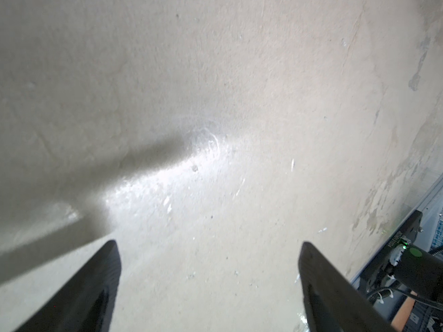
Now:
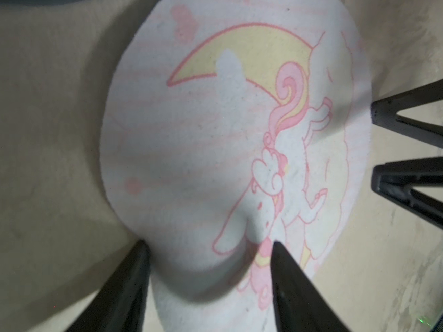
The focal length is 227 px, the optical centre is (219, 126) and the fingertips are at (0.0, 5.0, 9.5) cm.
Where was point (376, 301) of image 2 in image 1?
[354, 194]
